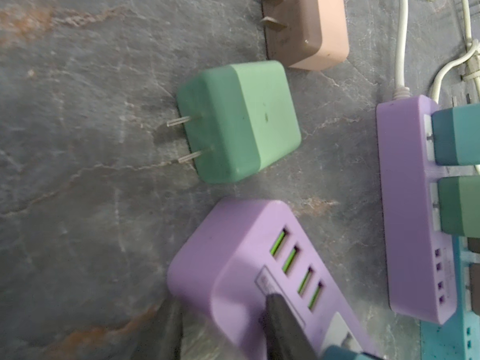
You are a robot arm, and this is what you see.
Suppose the picture is shown in a mirror. Does the purple socket strip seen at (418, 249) then appear on the left? -> Yes
If the purple socket strip switched sides relative to the gripper, would it end up on the camera's left? -> Yes
